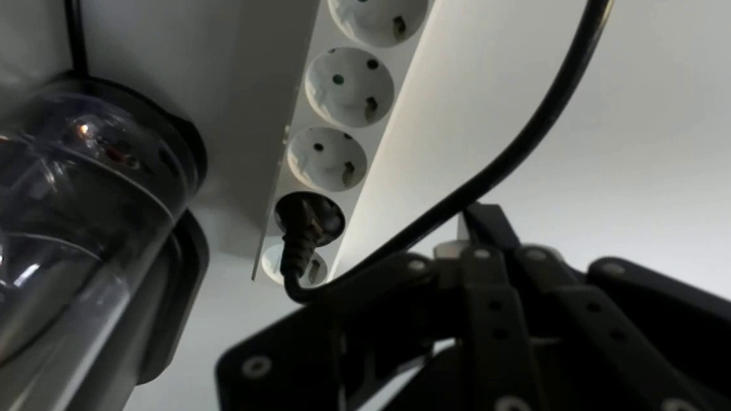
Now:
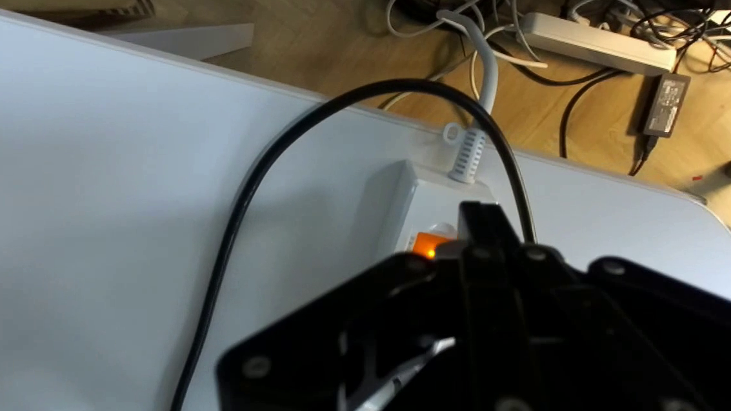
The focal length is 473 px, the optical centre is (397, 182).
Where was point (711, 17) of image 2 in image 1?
out of view
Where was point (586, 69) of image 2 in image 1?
out of view
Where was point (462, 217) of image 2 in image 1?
on the gripper
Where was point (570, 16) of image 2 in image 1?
out of view
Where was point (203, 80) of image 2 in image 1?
out of view
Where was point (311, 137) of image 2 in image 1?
out of view
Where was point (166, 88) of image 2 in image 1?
out of view
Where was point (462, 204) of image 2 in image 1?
moved
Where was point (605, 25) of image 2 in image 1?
out of view
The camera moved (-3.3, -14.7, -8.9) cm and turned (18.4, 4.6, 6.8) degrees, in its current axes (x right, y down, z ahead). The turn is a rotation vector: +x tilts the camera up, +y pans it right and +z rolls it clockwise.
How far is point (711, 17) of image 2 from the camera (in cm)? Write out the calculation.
In image 1: out of view, so can't triangulate
Depth ≈ 96.7 cm
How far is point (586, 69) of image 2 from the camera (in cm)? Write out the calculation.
In image 1: out of view, so can't triangulate
Depth ≈ 102.0 cm
